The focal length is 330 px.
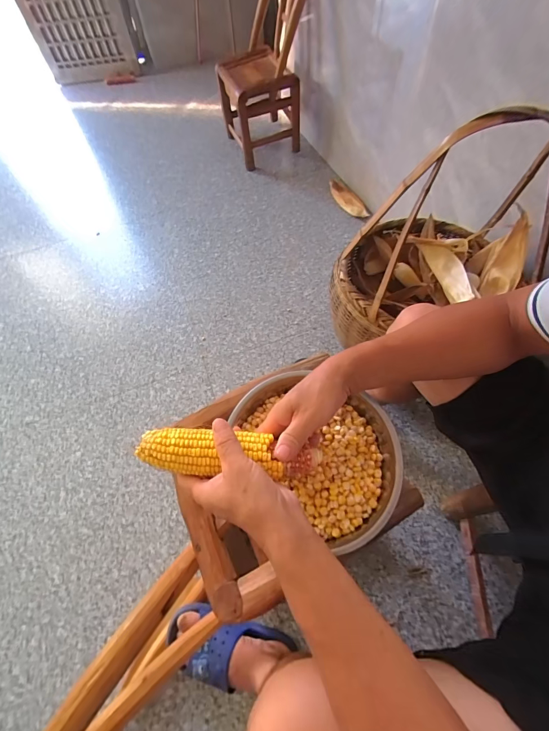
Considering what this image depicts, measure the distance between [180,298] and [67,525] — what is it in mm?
704

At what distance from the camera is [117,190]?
1.33 metres

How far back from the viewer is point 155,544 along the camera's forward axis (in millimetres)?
752

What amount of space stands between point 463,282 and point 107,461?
0.94 metres

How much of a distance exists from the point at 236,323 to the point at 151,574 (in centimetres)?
67.8

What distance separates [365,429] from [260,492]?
20.6 centimetres

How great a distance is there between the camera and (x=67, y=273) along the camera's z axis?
1.13 metres

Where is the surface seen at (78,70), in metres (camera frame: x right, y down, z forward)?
(-1.090, -1.643, 1.647)

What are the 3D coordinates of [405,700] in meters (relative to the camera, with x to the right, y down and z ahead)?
(0.090, 0.233, 0.254)

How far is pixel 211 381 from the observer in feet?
3.08

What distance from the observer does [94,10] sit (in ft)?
4.77

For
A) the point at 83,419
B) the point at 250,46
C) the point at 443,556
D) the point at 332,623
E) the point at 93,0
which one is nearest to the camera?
the point at 332,623

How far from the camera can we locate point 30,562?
73.3 cm

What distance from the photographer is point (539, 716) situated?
32.4cm

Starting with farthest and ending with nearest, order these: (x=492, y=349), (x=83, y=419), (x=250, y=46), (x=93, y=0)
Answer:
(x=93, y=0) > (x=250, y=46) > (x=83, y=419) > (x=492, y=349)

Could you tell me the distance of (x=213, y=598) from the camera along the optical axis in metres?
0.41

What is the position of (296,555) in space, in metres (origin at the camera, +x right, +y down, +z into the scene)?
(0.017, 0.162, 0.298)

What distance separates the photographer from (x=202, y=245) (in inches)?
46.81

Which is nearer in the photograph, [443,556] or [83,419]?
[443,556]

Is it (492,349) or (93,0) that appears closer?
(492,349)

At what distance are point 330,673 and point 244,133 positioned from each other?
152.1 cm

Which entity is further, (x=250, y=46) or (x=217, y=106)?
(x=217, y=106)

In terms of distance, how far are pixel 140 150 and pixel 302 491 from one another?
166.2cm
